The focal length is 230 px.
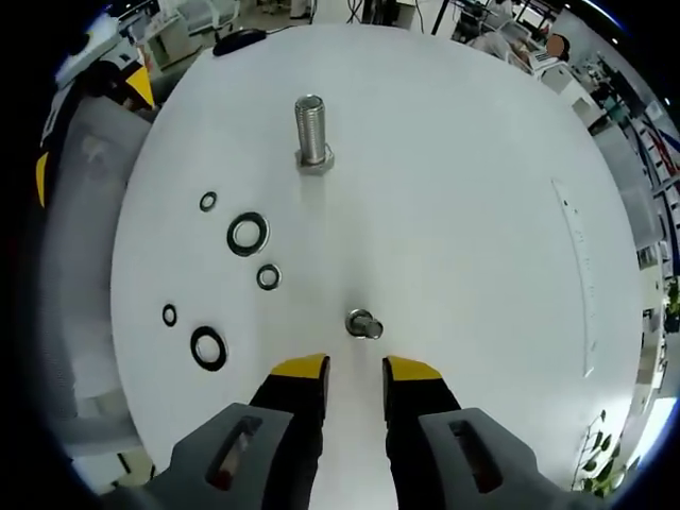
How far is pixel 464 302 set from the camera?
155 millimetres

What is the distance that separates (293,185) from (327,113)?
9.4 cm

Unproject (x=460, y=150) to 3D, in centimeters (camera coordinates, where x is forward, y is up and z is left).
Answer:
(19.2, 11.2, -11.6)

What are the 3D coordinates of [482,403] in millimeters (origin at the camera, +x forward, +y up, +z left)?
(136, -121, -114)

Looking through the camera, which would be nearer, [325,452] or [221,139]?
[325,452]

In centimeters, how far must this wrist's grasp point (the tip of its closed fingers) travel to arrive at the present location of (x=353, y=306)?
3.9

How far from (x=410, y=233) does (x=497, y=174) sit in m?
0.135

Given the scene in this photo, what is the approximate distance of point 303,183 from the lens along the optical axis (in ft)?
0.557

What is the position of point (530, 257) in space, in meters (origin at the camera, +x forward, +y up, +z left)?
(0.170, 0.002, -0.181)

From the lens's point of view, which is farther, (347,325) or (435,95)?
(435,95)

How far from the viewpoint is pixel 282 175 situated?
171 mm

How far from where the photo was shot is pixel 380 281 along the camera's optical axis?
0.155 meters

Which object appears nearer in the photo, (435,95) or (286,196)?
(286,196)

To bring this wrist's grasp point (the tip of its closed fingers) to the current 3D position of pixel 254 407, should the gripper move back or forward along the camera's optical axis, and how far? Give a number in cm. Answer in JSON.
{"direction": "back", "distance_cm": 6.4}

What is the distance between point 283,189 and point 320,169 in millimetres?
33

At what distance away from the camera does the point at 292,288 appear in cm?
15.1

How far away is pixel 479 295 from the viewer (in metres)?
0.157

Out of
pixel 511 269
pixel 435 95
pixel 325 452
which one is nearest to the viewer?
pixel 325 452

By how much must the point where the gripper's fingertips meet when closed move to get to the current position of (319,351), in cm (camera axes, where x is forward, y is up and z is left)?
(1.6, 0.0, 2.3)

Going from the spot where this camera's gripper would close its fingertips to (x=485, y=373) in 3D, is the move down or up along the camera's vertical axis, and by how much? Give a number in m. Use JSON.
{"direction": "down", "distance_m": 0.032}

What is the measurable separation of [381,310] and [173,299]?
165mm

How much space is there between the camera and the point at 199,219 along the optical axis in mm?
158

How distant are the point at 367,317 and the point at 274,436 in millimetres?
105

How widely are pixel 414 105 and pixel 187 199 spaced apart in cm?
25.5

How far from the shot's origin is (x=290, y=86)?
0.663ft

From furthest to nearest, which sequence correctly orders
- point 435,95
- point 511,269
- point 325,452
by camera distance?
point 435,95 → point 511,269 → point 325,452

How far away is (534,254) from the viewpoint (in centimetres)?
17.1
